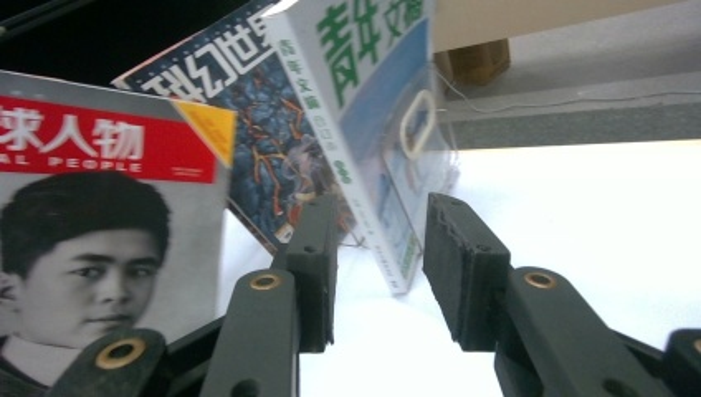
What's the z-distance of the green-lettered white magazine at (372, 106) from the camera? 27.0 cm
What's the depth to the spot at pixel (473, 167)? 43.6 cm
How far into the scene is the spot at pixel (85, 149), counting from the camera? 24.3 cm
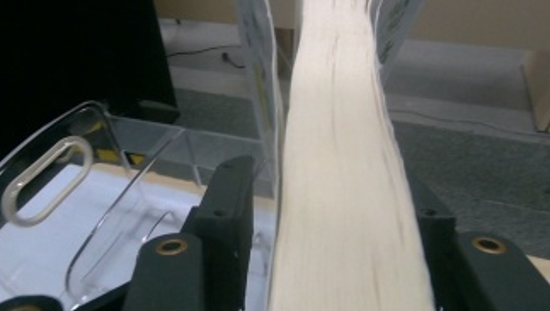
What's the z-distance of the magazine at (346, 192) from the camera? 6.9 cm
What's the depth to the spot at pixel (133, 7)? 121.7 cm
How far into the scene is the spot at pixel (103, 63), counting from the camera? 138.7 cm
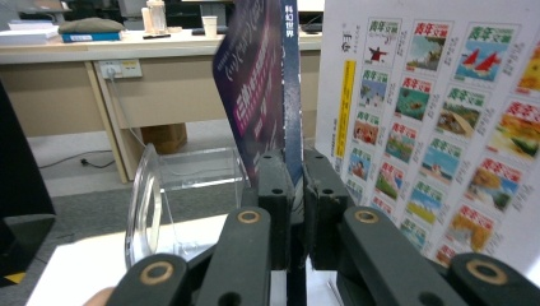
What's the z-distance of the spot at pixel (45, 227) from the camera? 124.3 cm
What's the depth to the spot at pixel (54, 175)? 163.8 cm
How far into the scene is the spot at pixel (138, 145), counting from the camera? 169.4 cm
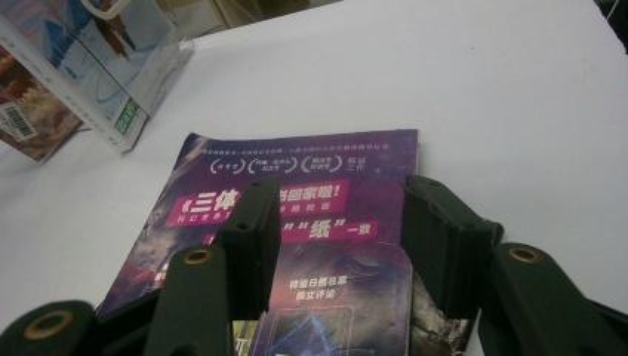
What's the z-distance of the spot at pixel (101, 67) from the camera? 30.6 cm
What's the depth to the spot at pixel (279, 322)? 16.4 cm
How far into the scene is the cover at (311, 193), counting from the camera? 20.7 cm
